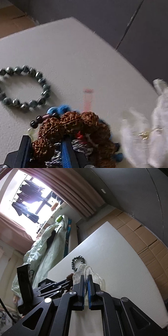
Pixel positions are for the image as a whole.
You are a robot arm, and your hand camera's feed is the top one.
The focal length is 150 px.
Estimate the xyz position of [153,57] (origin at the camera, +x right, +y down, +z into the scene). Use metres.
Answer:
(0.278, -0.108, 0.551)

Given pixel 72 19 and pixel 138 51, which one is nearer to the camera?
pixel 72 19

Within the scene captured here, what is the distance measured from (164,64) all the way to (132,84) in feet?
1.29

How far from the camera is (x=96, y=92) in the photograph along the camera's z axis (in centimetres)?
19.5

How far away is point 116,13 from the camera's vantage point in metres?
0.58

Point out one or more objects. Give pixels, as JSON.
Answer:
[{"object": "brown knobbly-bead bracelet", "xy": [68, 123]}, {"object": "silver chain", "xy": [56, 162]}, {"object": "dark grey bead bracelet", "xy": [22, 90]}, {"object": "pouch", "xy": [159, 126]}]

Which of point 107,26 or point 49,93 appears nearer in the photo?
point 49,93

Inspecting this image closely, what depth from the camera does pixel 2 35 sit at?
82.9cm

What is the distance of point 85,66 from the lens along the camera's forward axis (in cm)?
21.6

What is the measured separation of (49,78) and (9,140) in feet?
0.29

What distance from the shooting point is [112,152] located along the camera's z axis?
0.424ft

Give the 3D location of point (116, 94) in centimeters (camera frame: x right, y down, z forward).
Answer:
(4.5, 1.4, 20.4)

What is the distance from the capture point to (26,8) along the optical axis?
1.00 m

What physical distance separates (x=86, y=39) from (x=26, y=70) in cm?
12.8

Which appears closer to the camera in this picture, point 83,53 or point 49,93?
point 49,93

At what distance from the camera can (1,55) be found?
7.11 inches

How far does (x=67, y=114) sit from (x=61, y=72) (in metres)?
0.09

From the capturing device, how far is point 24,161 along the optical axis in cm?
7.7
